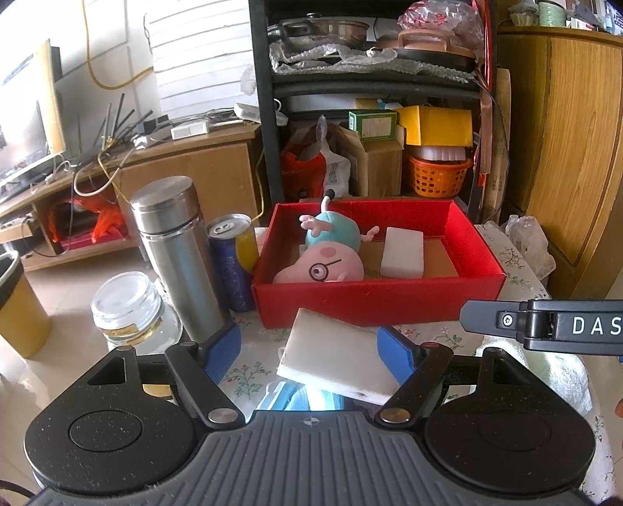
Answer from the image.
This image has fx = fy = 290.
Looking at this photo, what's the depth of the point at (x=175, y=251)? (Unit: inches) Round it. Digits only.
9
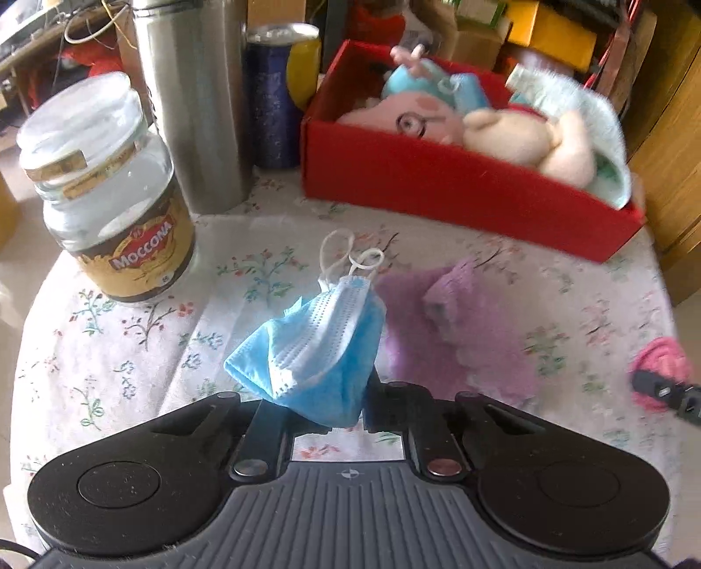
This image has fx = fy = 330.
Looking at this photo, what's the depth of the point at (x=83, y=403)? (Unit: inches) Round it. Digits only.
6
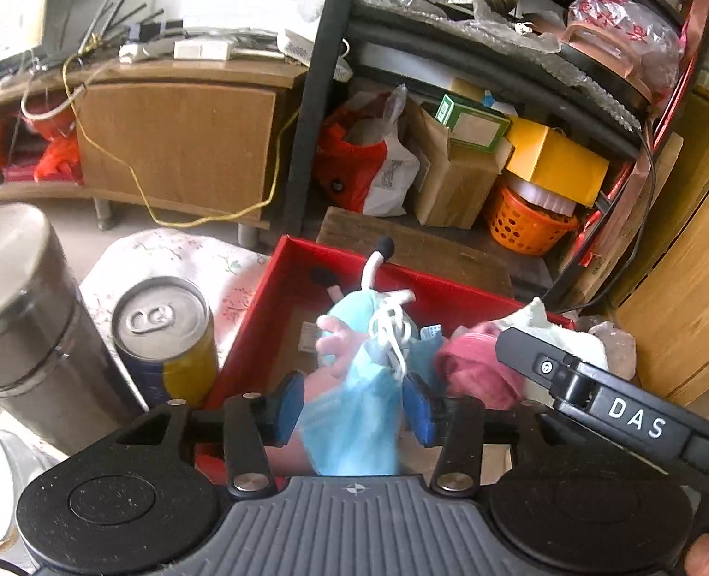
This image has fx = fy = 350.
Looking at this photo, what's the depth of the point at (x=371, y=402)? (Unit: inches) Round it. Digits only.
6
